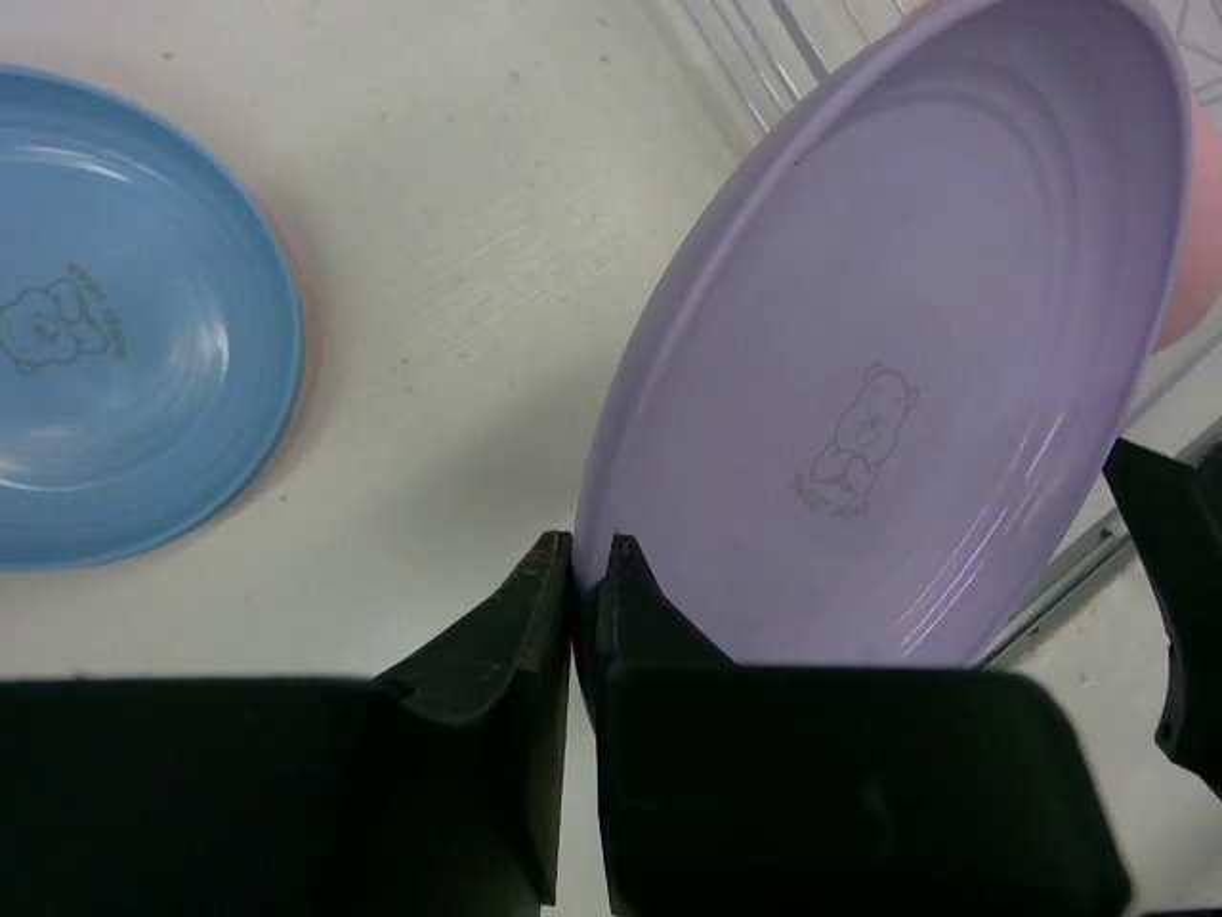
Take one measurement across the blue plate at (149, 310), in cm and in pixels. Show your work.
Physical size: about 18.5 cm
Edges: (151, 115), (151, 547)
Apparent size = 547 - 115 = 432 px
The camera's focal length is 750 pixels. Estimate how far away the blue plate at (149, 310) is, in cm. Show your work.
Distance = focal length * physical size / apparent size = 750 * 18.5 / 432 = 32.1 cm
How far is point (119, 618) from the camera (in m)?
0.362
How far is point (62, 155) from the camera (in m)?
0.317
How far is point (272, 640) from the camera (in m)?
0.382
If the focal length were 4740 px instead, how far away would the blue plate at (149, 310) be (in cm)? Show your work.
Distance = focal length * physical size / apparent size = 4740 * 18.5 / 432 = 203.0 cm
